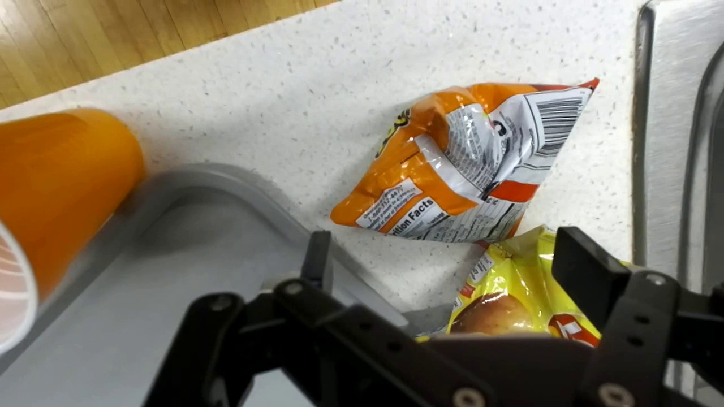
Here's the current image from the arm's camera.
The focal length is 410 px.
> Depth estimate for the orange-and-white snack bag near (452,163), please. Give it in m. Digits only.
0.212
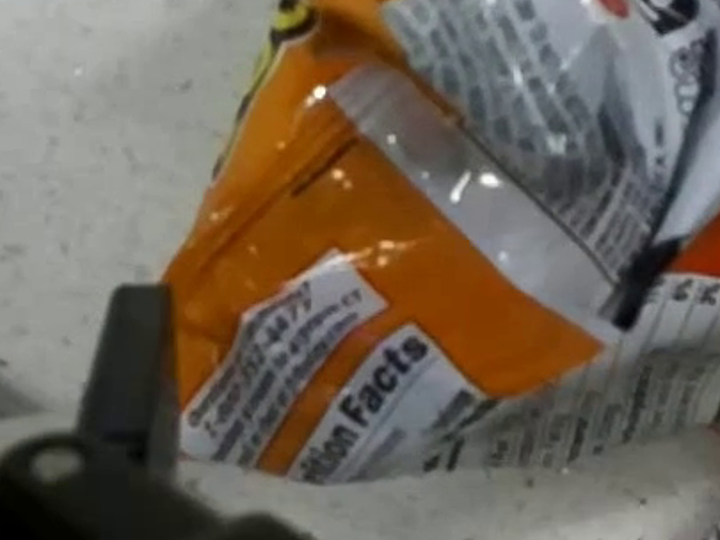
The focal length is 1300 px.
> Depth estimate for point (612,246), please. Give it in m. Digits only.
0.154
